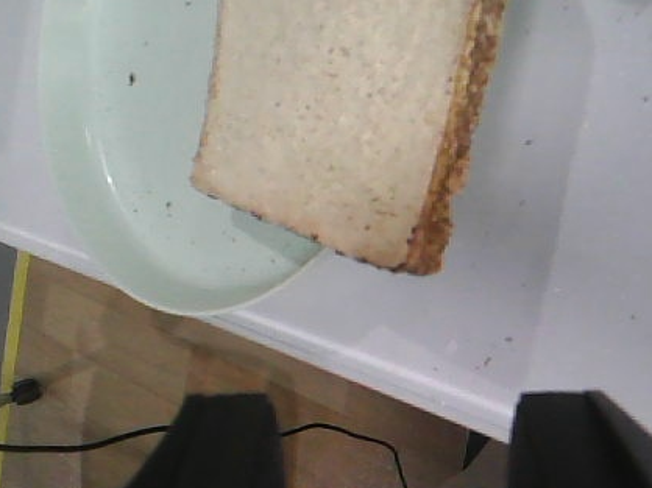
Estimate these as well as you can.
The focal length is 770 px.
- The surface at [556, 141] closer than 3.2 inches to the lens? (yes/no)
- no
- What depth would a depth sensor at the camera report for the surface at [450, 11]?
- 7 inches
- Which is the more distant of the surface at [152, 295] and the surface at [292, 21]?
- the surface at [152, 295]
